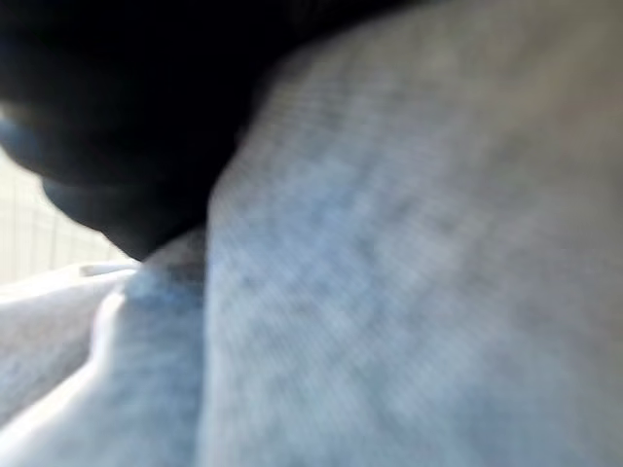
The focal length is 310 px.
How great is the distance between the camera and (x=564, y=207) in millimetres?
44

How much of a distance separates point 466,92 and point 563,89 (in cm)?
1.7

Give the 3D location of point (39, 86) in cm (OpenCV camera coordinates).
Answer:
(-4.4, -2.8, 5.2)

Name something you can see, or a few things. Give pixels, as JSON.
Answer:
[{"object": "cloth", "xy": [409, 272]}]

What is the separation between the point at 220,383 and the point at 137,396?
1.5 cm

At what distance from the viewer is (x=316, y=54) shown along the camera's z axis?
0.208 feet

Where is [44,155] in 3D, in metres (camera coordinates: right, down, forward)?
(-0.051, -0.019, 0.062)

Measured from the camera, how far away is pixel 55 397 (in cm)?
6.1

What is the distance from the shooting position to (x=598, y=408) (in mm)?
39

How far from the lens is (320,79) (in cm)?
6.2

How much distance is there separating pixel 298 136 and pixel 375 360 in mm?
46

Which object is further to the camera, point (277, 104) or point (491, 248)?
point (277, 104)

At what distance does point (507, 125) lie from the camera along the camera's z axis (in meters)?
0.062

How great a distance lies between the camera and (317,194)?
62mm

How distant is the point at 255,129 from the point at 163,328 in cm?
4.8

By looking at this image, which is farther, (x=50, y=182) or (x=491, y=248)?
(x=50, y=182)

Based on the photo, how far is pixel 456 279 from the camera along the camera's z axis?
1.91 inches

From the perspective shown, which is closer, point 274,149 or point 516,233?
point 516,233
